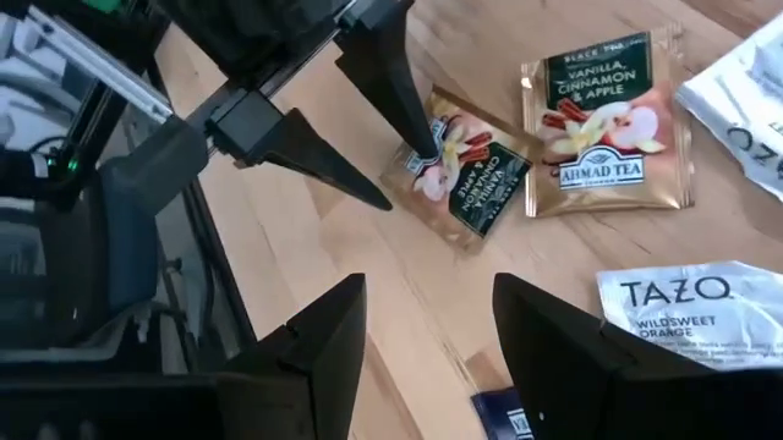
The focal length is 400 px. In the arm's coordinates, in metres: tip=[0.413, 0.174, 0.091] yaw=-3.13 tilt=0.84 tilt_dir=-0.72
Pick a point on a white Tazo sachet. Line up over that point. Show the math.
White Tazo sachet: pixel (702, 311)
Spot straight below the gripper: (551, 287)
Error right in the image ≈ 0.054 m
Error up in the image ≈ -0.009 m
Image right, in the arm's axes = (cos(yaw), sin(yaw)) = (cos(-3.13), sin(-3.13)) = (-1.000, -0.012)
Image up, in the arm's axes = (-sin(yaw), cos(yaw)) = (0.012, -1.000)
Move = error right * image right + error up * image up = 0.054 * (-1.000, -0.012) + (-0.009) * (0.012, -1.000) = (-0.054, 0.008) m
Target = tip + move = (0.413, 0.174) + (-0.054, 0.008) = (0.359, 0.182) m
Length of the move = sqrt((-0.054)^2 + 0.008^2) = 0.055 m
Lined up already (within 0.02 m)? 0.055 >= 0.02, so no
